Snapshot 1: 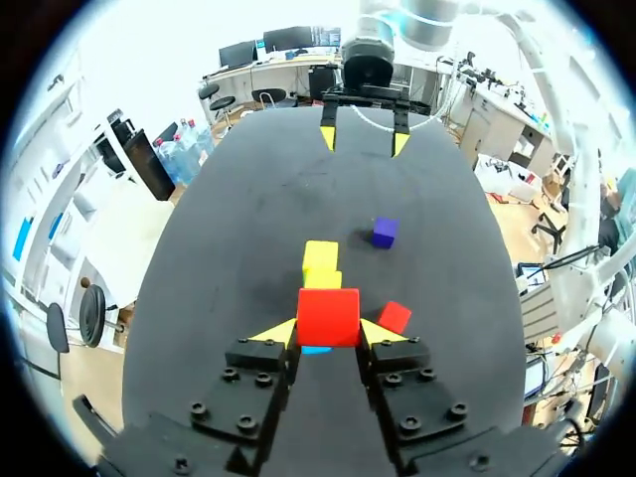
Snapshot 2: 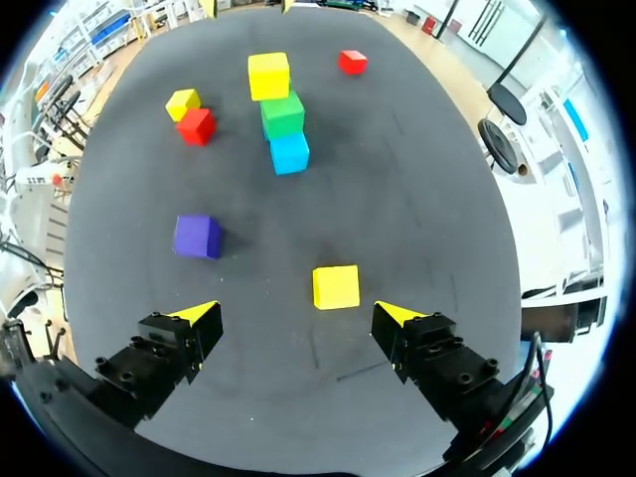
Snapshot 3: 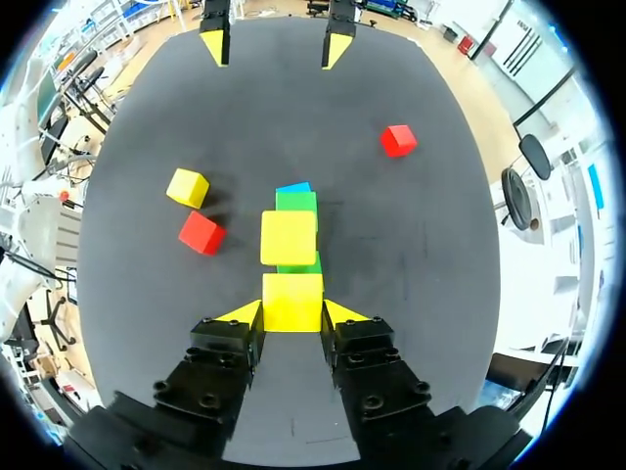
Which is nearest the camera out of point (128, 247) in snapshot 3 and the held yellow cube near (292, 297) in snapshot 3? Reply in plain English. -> I'd say the held yellow cube near (292, 297) in snapshot 3.
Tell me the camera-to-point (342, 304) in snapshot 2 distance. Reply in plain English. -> It's 140 mm away.
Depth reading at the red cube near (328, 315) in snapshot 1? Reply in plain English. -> Around 99 mm.
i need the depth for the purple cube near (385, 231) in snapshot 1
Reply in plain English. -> I'd estimate 282 mm.
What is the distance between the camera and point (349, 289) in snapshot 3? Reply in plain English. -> 197 mm.
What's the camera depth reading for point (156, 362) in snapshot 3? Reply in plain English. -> Point (156, 362) in snapshot 3 sits about 163 mm away.
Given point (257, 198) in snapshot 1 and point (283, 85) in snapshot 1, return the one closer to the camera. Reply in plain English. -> The closer one is point (257, 198) in snapshot 1.
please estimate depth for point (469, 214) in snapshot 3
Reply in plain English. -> Roughly 224 mm from the viewpoint.
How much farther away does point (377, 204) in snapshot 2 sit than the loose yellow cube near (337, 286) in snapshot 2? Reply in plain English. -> Estimated 53 mm.
